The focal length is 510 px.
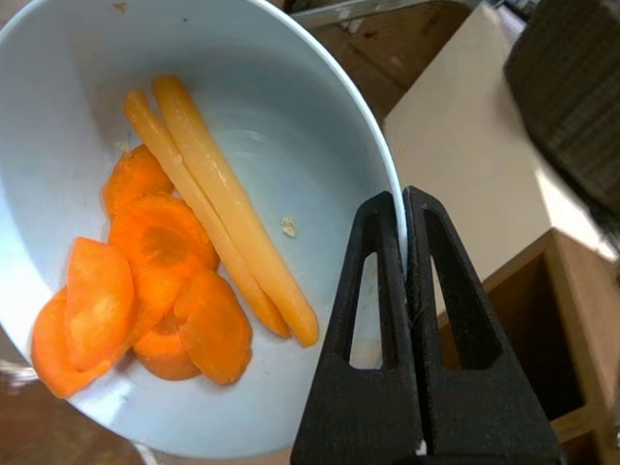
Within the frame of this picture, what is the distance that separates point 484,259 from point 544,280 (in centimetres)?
9.6

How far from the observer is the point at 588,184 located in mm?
526

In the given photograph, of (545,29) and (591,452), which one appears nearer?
(591,452)

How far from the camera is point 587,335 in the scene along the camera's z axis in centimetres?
39.8

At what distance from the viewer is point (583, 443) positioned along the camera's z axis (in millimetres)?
362

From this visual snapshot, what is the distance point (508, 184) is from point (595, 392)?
285 millimetres

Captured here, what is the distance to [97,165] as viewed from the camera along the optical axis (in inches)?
7.47

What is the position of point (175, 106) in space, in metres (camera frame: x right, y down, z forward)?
(-0.044, -0.042, 0.174)

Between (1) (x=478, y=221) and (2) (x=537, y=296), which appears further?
(1) (x=478, y=221)

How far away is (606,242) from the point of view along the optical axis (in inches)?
19.57

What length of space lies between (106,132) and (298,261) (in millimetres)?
81

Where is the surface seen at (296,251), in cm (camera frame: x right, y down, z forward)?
(-0.4, 0.7, 18.5)

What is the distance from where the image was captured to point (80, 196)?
0.617ft

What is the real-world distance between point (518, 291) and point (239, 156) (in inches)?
16.76

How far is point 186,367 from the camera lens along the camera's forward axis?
0.18 metres

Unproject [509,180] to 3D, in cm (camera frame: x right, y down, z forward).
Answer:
(23.8, -6.2, 58.7)

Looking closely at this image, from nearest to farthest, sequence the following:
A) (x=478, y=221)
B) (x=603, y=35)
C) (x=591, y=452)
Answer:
1. (x=591, y=452)
2. (x=603, y=35)
3. (x=478, y=221)

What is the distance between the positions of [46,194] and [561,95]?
50.9cm

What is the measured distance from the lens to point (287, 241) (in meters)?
0.19

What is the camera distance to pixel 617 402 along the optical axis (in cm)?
35.4

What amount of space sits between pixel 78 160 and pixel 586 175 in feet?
1.67

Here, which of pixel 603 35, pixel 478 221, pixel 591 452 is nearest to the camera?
pixel 591 452
